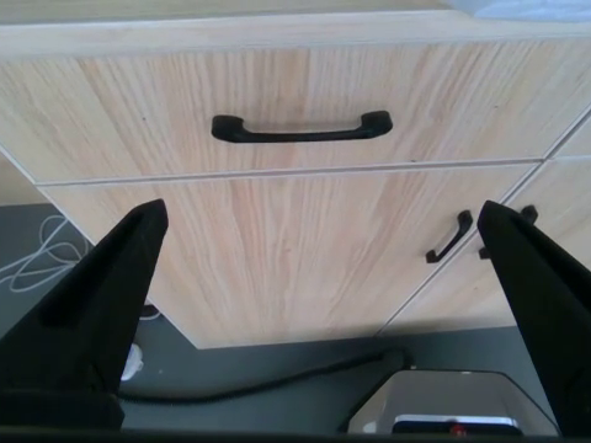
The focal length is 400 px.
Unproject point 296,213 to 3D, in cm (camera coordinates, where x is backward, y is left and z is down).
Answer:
(-38.9, -0.1, -0.8)

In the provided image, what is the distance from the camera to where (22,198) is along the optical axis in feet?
3.409

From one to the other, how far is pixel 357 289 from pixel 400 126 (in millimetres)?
368

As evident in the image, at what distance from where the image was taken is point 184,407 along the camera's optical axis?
0.863m

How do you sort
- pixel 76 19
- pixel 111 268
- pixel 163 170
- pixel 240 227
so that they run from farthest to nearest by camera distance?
pixel 240 227 > pixel 163 170 > pixel 76 19 > pixel 111 268

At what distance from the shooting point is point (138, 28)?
0.672ft

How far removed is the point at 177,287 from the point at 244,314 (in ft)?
0.552

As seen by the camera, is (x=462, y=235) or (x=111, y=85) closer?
(x=111, y=85)

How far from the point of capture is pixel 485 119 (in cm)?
29.1

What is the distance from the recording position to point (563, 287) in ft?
0.297

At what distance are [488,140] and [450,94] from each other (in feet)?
0.231

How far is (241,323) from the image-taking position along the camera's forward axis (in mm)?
717

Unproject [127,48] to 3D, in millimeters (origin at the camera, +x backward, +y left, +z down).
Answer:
(-215, 88, -91)

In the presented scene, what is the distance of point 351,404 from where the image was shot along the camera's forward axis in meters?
0.874

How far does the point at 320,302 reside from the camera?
64.9 cm

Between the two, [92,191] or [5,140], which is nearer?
[5,140]

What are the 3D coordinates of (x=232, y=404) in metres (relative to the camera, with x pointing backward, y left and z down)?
(-0.869, 0.135, 0.392)

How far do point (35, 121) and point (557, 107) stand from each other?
0.348 meters

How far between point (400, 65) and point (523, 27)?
67 mm

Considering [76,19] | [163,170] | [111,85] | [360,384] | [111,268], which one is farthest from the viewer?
[360,384]

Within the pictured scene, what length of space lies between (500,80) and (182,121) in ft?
0.671

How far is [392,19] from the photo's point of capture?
0.212 metres

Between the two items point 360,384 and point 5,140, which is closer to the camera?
point 5,140
